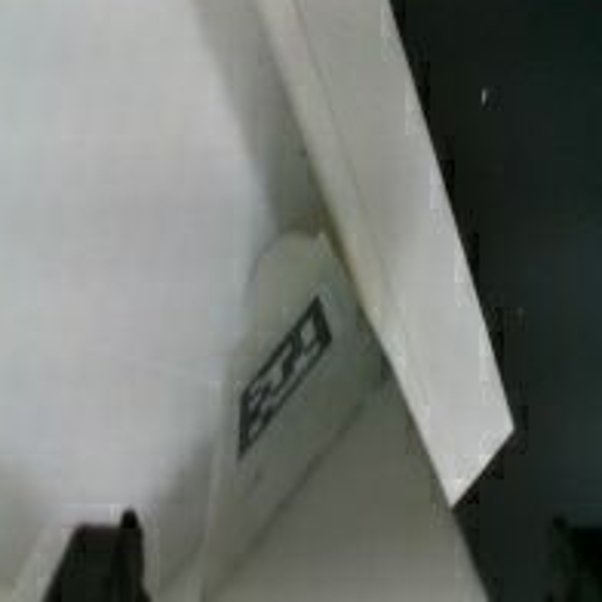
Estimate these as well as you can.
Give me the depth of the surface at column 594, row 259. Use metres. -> 0.170 metres
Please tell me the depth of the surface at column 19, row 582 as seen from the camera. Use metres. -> 0.154 metres
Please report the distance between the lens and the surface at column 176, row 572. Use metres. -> 0.160 metres
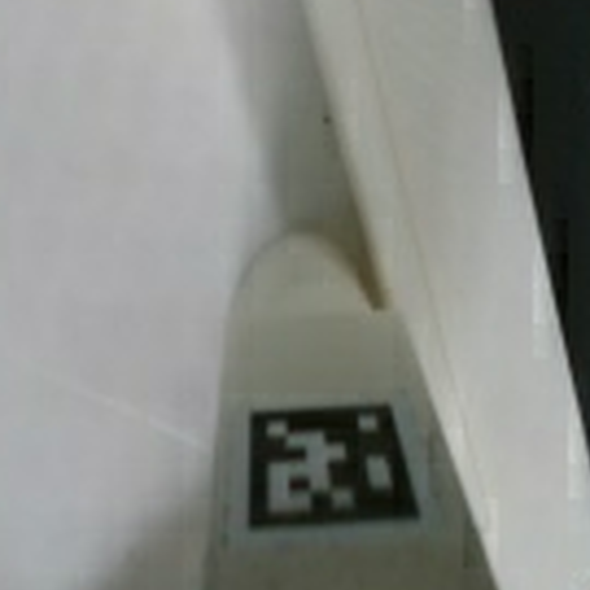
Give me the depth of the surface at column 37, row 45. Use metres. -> 0.137 metres
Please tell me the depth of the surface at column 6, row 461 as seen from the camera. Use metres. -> 0.147 metres
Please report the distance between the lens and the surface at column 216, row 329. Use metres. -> 0.148 metres
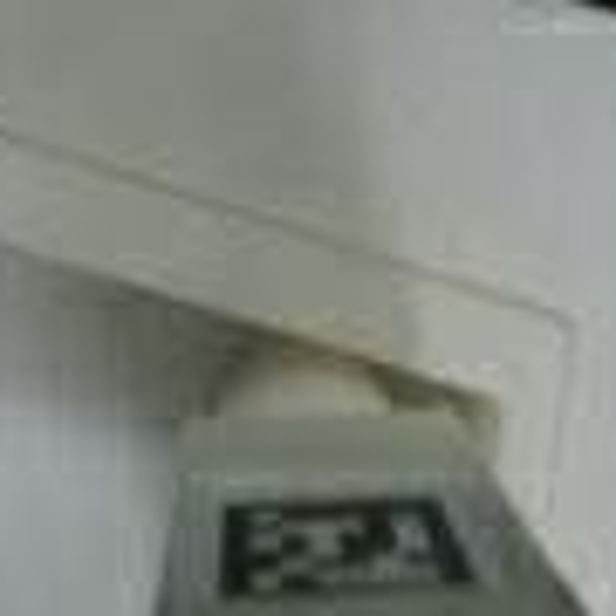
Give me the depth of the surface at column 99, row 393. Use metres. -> 0.151 metres
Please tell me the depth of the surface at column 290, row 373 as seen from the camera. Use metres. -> 0.135 metres
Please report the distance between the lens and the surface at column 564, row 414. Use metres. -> 0.128 metres
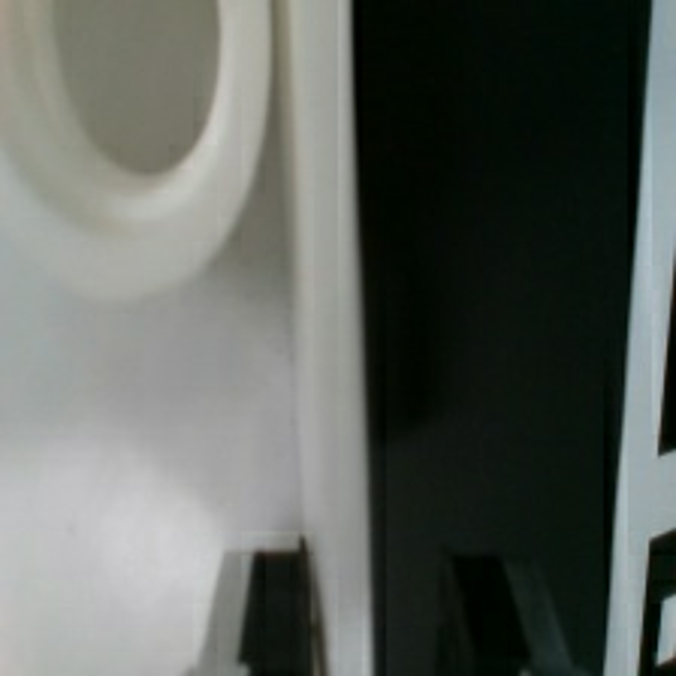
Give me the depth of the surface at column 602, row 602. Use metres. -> 0.106 metres
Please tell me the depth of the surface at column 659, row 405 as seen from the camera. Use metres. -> 0.111 metres
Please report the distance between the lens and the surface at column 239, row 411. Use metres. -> 0.087 metres
